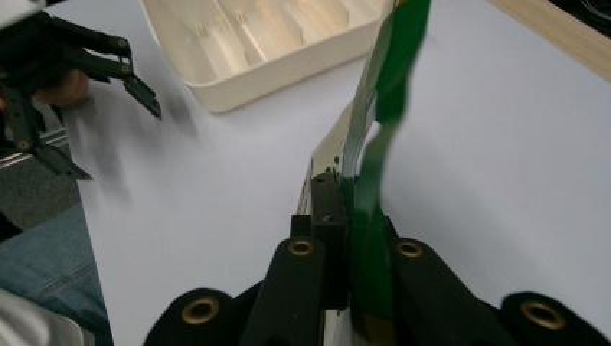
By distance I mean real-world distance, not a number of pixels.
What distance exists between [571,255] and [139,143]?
15.29 inches

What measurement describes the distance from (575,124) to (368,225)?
0.325 m

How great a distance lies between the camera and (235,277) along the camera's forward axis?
245 mm

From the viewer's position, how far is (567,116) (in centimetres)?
29.3

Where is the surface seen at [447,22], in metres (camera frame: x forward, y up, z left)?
(0.370, 0.179, -0.169)

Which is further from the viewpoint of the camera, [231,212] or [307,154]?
[307,154]

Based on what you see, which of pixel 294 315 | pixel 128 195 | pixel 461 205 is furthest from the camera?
pixel 128 195

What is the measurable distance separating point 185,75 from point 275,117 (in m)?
0.095

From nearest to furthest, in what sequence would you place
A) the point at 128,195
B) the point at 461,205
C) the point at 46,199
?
the point at 461,205
the point at 128,195
the point at 46,199

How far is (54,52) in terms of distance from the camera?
24.9cm

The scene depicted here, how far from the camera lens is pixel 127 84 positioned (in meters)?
0.269

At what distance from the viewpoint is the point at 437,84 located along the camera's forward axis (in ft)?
1.057

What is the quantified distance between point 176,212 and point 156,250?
0.035 metres

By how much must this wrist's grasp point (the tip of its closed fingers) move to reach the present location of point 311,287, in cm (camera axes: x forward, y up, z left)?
(-5.6, -1.4, 0.8)

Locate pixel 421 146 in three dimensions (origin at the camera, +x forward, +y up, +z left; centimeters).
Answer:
(28.9, 2.4, -10.7)

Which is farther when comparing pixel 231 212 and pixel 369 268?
pixel 231 212

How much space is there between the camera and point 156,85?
1.150 feet

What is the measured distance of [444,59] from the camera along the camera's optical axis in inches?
13.34

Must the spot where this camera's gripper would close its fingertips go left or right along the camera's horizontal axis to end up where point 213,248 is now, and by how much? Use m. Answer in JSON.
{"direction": "left", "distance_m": 0.084}

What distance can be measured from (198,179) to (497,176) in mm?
266

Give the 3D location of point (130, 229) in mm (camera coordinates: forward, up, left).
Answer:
(271, -50, 152)

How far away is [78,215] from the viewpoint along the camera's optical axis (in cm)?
40.8

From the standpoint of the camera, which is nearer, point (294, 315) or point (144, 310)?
point (294, 315)

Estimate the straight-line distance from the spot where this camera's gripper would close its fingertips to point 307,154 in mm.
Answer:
183

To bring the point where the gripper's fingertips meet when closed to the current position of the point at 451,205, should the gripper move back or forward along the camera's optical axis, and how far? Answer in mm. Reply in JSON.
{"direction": "forward", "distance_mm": 148}

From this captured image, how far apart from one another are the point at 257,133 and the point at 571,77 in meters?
0.321

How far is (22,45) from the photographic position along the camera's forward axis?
0.237m
